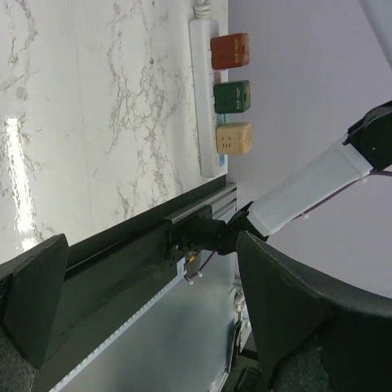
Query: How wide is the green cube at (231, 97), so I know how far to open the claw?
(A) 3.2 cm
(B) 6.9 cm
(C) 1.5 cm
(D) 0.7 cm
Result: B
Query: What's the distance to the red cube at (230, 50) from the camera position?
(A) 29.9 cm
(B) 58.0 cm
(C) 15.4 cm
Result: B
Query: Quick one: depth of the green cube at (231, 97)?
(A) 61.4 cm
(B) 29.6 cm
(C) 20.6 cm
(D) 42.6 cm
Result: A
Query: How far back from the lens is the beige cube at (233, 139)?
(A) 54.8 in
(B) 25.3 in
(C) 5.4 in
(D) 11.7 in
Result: B
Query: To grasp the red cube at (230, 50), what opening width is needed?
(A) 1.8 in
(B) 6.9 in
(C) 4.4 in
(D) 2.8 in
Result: D
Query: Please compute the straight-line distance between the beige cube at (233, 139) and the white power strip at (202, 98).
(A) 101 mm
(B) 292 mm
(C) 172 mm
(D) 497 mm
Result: A
